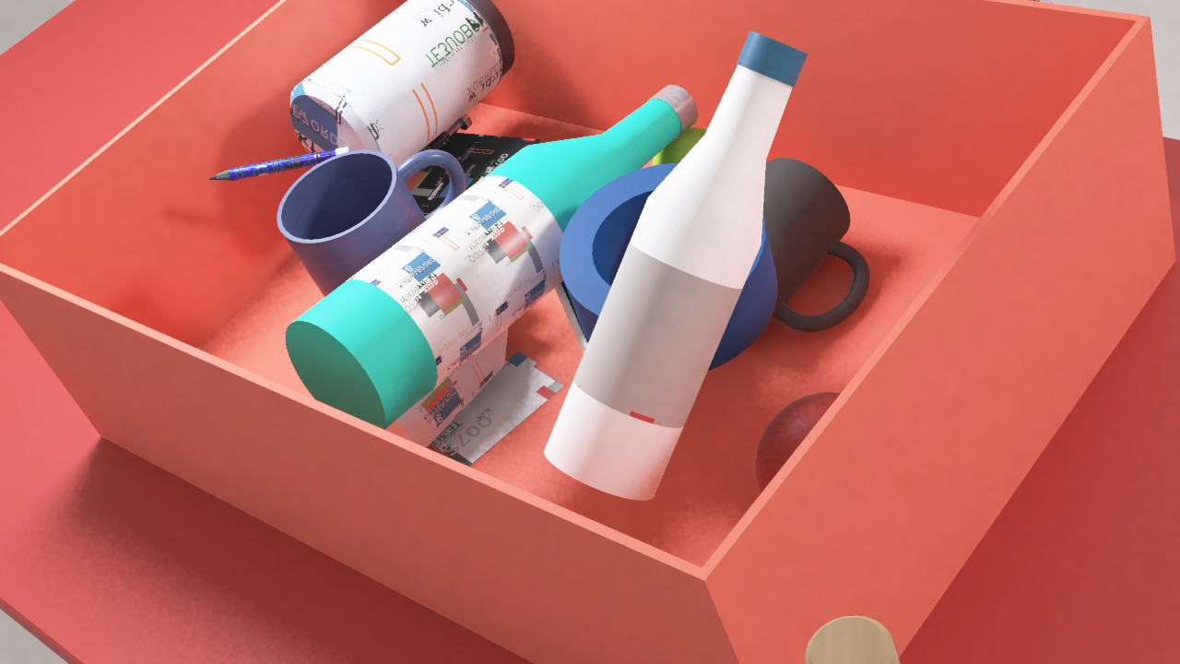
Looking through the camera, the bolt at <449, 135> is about 47.2 inches away.
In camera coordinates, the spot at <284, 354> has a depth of 45.3 inches.
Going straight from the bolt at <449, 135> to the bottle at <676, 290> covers 18.1 inches.
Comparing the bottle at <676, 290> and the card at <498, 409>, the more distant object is the card.
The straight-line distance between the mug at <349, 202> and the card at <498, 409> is 6.5 inches.
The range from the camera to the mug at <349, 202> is 41.7 inches.
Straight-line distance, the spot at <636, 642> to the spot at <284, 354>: 18.5 inches.
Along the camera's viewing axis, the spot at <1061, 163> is 32.0 inches out.
